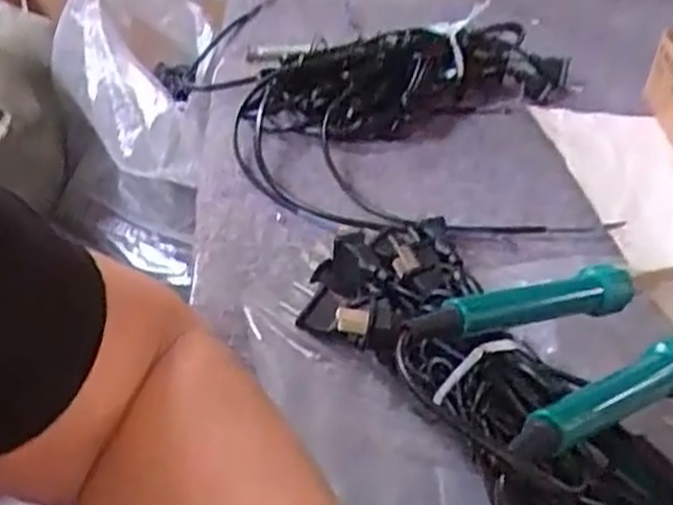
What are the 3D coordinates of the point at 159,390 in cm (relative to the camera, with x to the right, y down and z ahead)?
(-6.1, 4.8, 27.2)

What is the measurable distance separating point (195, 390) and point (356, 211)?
0.810 feet

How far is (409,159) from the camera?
0.573 metres

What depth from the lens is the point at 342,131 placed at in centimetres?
57.9

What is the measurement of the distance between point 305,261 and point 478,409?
147mm

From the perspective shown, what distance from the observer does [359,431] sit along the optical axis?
14.51 inches

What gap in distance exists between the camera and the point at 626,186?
1.791 feet

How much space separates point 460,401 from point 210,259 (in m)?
0.177

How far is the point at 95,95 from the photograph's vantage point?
614mm

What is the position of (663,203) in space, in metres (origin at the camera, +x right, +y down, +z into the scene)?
(0.211, -0.031, 0.523)

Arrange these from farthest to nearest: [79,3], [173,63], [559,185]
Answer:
[173,63] > [79,3] > [559,185]

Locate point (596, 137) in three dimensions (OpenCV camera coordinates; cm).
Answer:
(19.4, -8.6, 60.4)

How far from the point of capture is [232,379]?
286 millimetres

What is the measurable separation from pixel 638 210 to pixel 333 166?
0.667 ft

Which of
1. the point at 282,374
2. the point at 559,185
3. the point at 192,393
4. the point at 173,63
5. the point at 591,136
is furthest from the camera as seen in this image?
the point at 173,63

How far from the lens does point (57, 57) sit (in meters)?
0.741

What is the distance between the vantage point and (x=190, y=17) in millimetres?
801

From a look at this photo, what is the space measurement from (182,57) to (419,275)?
1.719 ft

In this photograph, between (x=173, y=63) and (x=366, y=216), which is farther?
(x=173, y=63)

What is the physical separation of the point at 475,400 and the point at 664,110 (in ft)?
1.230

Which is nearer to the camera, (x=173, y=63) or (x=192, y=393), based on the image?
(x=192, y=393)

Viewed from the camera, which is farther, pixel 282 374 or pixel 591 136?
pixel 591 136

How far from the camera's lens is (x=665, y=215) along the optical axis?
20.38 inches
